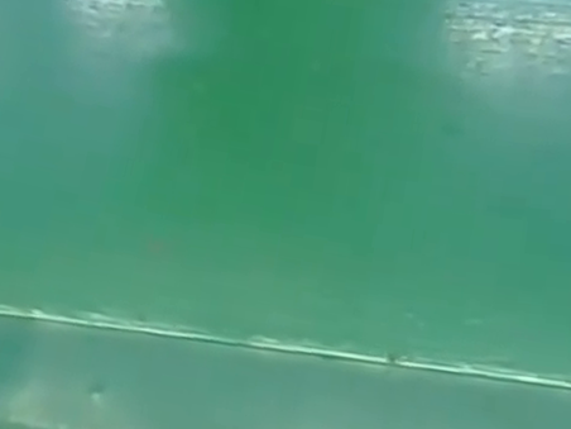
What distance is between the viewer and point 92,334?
1.360 feet

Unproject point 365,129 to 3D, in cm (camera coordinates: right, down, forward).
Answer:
(6.7, -7.2, 75.3)

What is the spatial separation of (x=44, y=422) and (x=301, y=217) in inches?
16.03

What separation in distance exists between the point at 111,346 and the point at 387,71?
40.8 centimetres

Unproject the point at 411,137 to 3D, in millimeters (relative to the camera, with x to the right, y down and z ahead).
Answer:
(104, -65, 750)

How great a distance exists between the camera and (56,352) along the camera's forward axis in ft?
1.345

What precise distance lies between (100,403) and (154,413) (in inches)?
0.97

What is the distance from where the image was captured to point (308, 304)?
77.3cm

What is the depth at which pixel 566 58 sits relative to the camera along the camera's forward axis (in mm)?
514

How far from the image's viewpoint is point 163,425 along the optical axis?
40.0cm

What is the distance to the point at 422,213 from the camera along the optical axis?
75.1cm

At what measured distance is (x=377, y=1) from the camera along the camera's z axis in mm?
719

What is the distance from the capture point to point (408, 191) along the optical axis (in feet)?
2.475

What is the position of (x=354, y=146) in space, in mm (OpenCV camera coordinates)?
(57, -59, 757)

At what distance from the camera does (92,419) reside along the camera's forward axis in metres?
0.396
